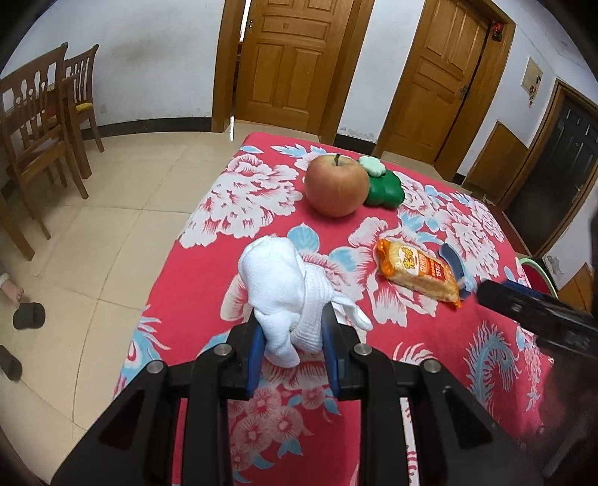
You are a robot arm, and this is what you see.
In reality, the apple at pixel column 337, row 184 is 7 cm wide.
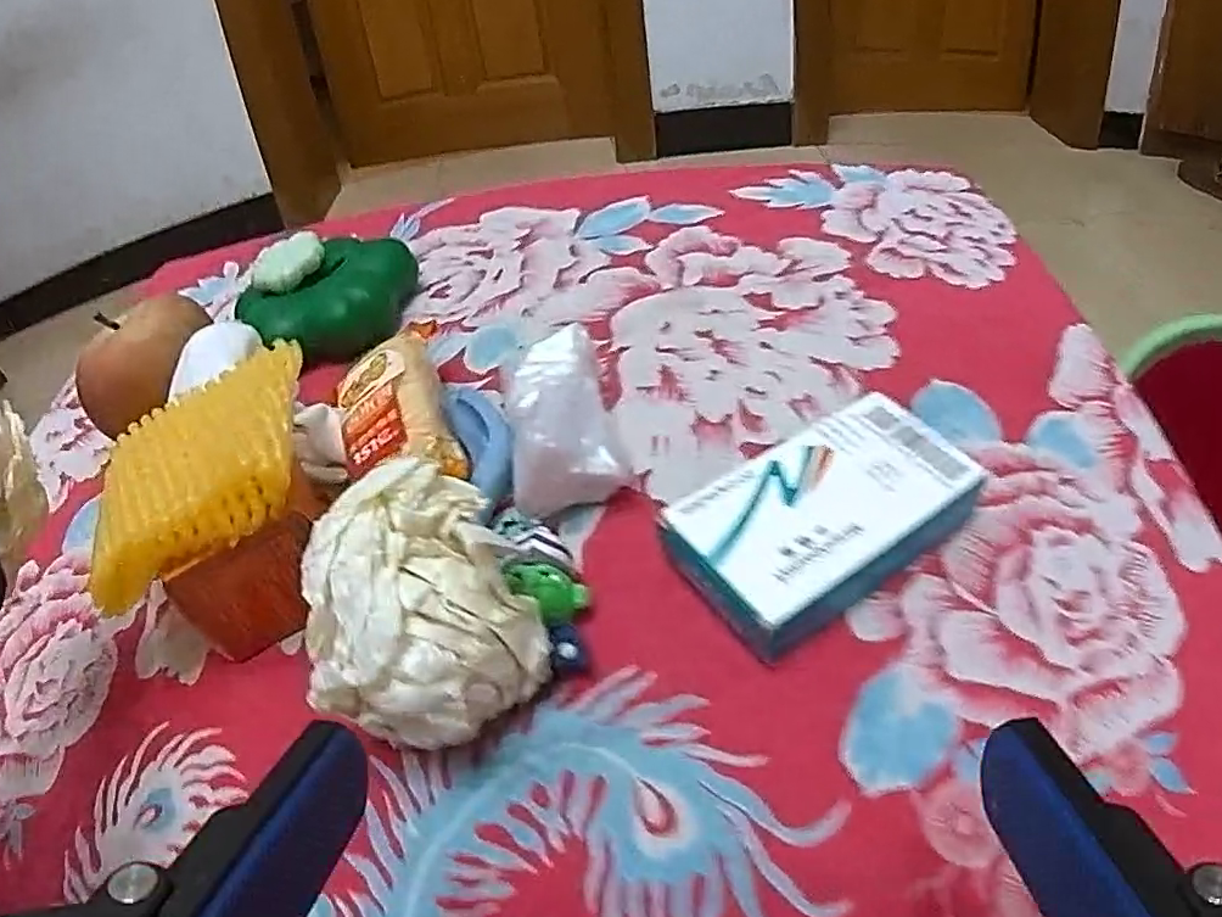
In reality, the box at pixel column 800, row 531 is 5 cm wide.
